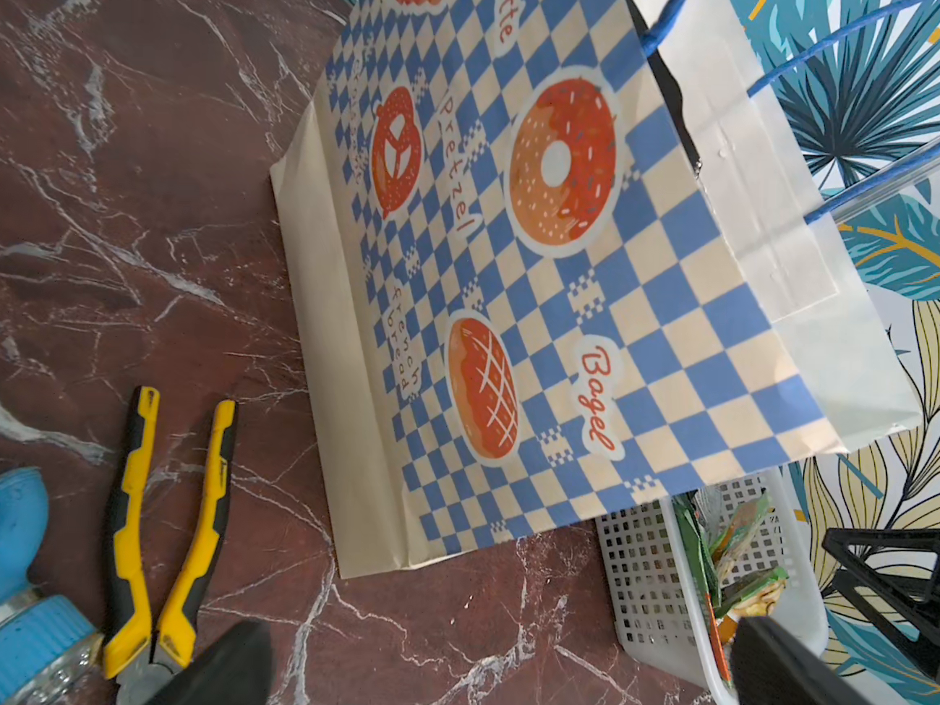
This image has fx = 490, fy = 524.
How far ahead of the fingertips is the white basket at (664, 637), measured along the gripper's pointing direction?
Estimated 7.5 inches.
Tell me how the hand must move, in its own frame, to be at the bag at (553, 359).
Shift 0.7 inches to the right, 0.7 inches up and 3.0 inches forward.
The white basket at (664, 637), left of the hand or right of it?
Right, no doubt.
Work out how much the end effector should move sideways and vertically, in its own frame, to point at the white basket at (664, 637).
The sideways and vertical offset from the gripper's axis to the white basket at (664, 637) is 5.1 inches to the right and 10.7 inches down.
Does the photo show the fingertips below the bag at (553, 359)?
Yes.
